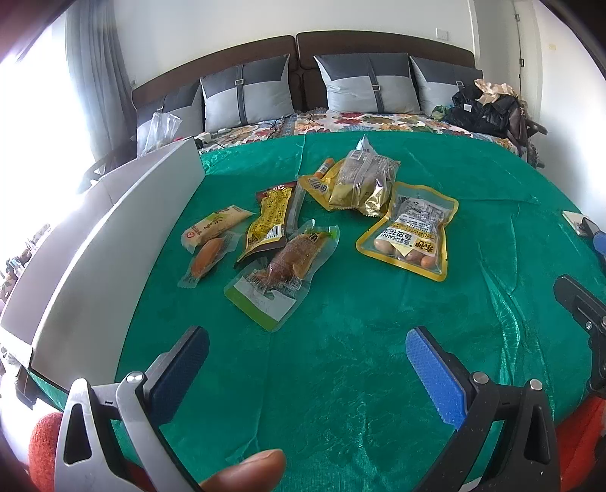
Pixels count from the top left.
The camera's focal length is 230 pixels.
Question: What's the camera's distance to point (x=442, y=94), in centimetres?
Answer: About 95.4 cm.

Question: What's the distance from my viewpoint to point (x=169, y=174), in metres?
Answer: About 0.320 m.

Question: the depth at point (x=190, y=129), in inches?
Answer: About 45.3 in.

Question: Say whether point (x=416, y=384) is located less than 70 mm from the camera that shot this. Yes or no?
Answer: No.

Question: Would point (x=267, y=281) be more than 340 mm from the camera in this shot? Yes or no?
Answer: No.

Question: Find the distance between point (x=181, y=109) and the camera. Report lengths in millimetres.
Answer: About 1086 mm.

